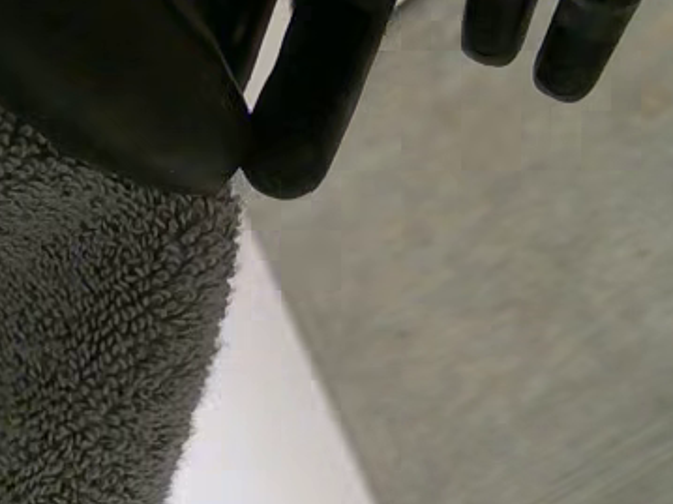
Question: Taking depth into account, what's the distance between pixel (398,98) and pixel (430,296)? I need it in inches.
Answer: It's about 10 inches.

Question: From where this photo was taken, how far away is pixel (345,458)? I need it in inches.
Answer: It's roughly 27 inches from the lens.

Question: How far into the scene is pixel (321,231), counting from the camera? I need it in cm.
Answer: Roughly 85 centimeters from the viewpoint.

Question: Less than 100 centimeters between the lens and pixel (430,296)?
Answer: yes

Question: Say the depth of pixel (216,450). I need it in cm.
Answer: The camera is 52 centimeters from pixel (216,450).

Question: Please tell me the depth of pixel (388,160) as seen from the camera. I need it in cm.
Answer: Roughly 83 centimeters from the viewpoint.

